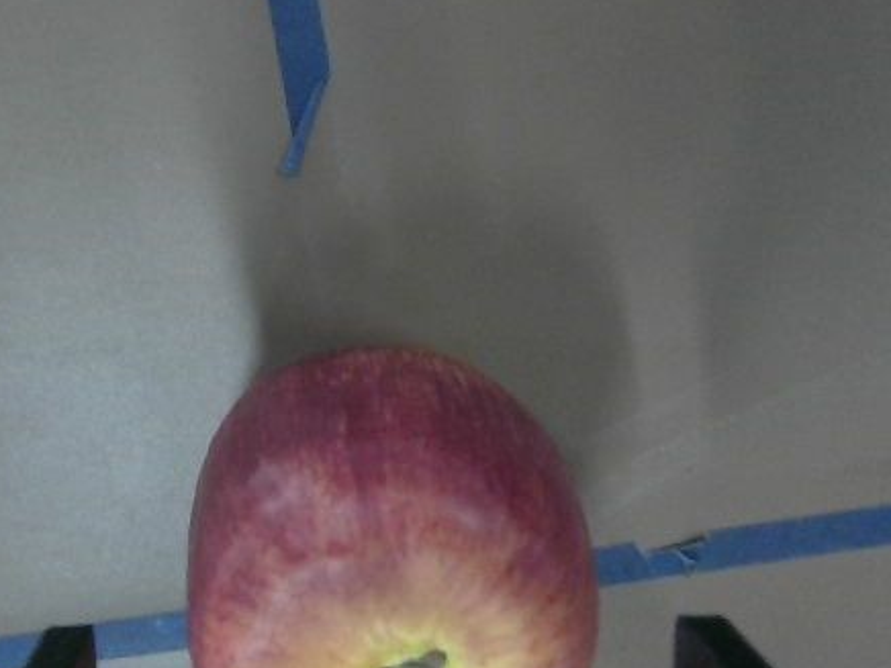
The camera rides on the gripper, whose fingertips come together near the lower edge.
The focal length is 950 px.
[request] How far are the gripper fingertips from the red apple near (x=393, y=570)?
[reply] 2.3 cm
